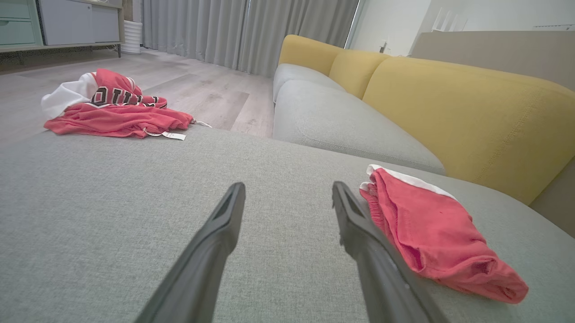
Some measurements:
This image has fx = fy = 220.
Tell me: the point at x=294, y=302 or the point at x=264, y=16, which is nearer the camera?
The point at x=294, y=302.
Any garment in view? True or false?
True.
Camera distance of the point at x=510, y=292?
Approximately 20.8 centimetres.
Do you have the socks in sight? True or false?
False.
